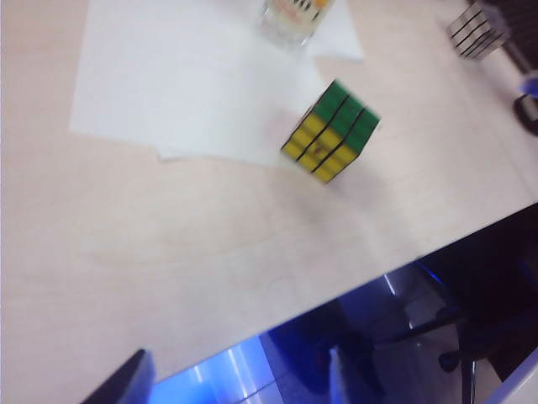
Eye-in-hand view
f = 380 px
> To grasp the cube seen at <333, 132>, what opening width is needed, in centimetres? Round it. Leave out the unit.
8
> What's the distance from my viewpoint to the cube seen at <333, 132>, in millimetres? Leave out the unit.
326
